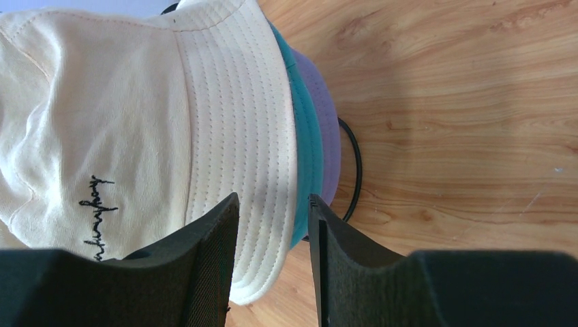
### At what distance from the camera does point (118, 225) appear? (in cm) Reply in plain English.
Relative to the camera, point (118, 225) sits at a depth of 14.8 cm.

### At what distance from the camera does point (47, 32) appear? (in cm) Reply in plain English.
Relative to the camera, point (47, 32) sits at a depth of 14.5 cm.

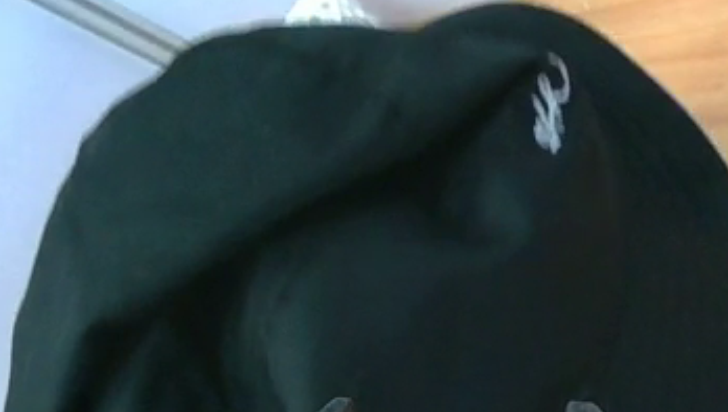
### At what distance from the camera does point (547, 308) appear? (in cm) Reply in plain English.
Relative to the camera, point (547, 308) sits at a depth of 21.0 cm.

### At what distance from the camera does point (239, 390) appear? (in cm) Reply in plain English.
Relative to the camera, point (239, 390) sits at a depth of 22.3 cm.

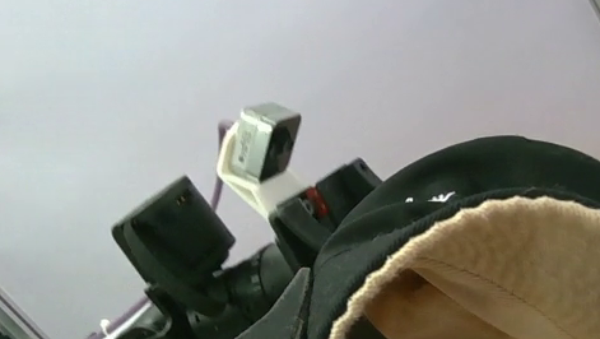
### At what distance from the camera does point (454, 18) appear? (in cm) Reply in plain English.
Relative to the camera, point (454, 18) sits at a depth of 77.4 cm.

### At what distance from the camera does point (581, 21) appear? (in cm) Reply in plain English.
Relative to the camera, point (581, 21) sits at a depth of 76.1 cm.

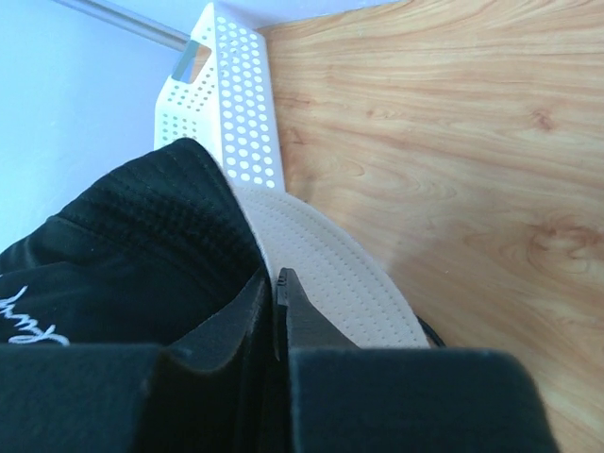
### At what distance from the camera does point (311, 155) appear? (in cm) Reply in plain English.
Relative to the camera, point (311, 155) sits at a depth of 41.8 cm.

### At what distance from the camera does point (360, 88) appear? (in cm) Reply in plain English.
Relative to the camera, point (360, 88) sits at a depth of 37.2 cm.

